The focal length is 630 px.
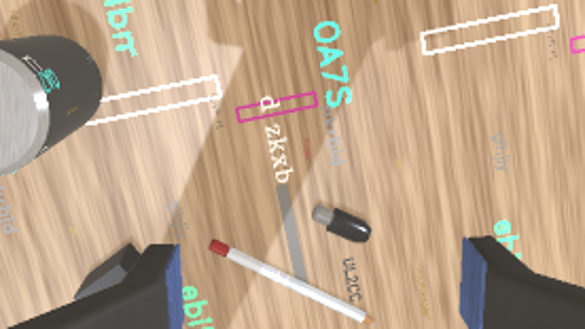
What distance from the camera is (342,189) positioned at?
1.485 ft

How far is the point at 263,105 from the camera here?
1.425ft

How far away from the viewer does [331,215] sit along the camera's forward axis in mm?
442

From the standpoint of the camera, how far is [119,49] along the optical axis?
0.419 metres

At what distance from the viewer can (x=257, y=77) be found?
42.9 centimetres

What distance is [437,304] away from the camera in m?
0.479

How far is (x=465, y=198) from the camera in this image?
46.0 cm

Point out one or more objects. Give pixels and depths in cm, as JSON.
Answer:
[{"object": "can", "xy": [5, 100], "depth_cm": 30.3}, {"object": "pencil", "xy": [289, 281], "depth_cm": 45.8}, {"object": "plug", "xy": [342, 223], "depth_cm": 44.0}]
